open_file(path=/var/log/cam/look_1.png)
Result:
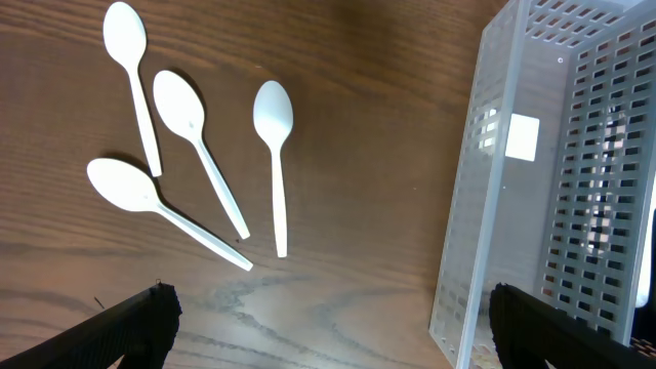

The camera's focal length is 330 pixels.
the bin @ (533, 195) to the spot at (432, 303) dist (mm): 154
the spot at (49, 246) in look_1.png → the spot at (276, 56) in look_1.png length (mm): 272
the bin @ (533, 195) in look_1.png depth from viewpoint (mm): 342
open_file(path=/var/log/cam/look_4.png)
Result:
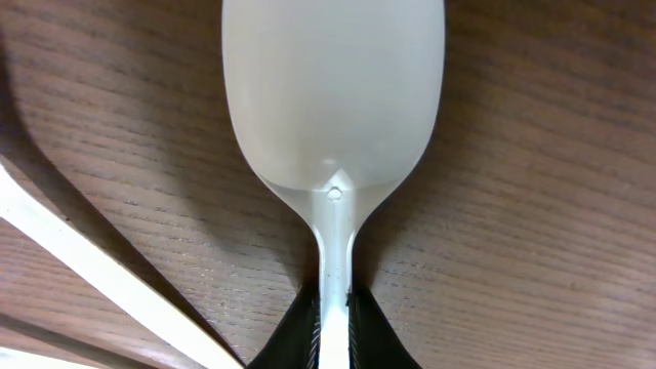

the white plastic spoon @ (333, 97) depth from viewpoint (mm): 61
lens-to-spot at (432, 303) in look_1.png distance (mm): 329
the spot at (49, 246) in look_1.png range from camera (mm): 298
